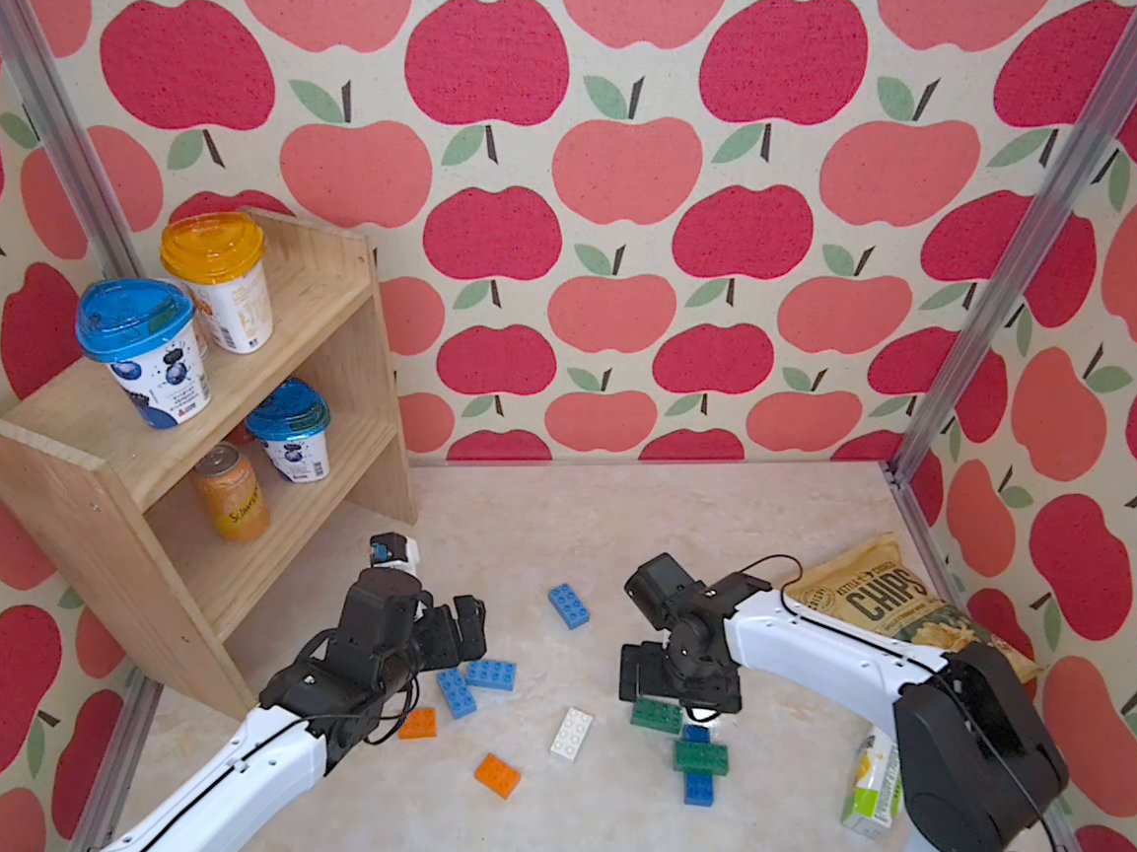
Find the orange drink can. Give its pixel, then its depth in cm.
(233, 496), 79.9 cm
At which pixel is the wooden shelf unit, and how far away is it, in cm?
(199, 540), 85.8 cm
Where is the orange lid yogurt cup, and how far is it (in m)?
(218, 251), 0.663 m
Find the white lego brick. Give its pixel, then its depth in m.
(569, 742), 0.904 m
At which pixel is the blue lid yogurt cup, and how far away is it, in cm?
(147, 328), 59.7 cm
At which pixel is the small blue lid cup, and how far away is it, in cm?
(291, 421), 85.1 cm
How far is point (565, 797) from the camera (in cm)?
88.8
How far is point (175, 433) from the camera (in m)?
0.667
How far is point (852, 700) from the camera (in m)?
0.553
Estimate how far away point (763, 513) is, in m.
1.172
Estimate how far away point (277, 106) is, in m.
0.846
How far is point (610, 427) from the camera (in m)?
1.216
